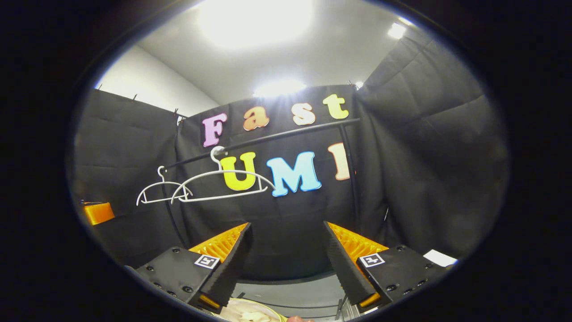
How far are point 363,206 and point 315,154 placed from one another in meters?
0.598

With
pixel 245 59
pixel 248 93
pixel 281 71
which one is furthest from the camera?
pixel 248 93

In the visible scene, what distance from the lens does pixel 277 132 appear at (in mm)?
1065

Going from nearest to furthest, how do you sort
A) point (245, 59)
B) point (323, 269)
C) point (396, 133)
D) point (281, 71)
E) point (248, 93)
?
1. point (396, 133)
2. point (323, 269)
3. point (245, 59)
4. point (281, 71)
5. point (248, 93)

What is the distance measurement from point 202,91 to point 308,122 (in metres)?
2.584

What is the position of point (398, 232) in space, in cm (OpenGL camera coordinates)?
(76.2, -53.3, -64.4)

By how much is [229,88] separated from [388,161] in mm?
2926

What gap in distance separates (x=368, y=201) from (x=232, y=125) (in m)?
1.295

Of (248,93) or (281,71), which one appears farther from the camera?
(248,93)

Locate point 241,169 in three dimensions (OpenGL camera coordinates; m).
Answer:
(-0.345, -0.045, -1.023)

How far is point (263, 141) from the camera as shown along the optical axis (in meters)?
0.410

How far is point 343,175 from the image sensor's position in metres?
0.981

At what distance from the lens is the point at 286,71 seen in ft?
6.728

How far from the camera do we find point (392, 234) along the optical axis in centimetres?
71.2

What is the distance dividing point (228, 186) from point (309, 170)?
619 millimetres

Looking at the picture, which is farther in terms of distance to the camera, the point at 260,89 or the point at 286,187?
the point at 260,89

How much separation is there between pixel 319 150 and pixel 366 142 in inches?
15.70

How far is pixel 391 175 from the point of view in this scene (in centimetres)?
77.8

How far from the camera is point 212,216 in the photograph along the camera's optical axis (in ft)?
3.134

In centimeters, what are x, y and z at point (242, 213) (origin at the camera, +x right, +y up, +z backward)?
(-32.8, -40.7, -96.3)

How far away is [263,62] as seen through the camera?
177.6 centimetres

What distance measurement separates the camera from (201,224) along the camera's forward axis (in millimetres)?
942
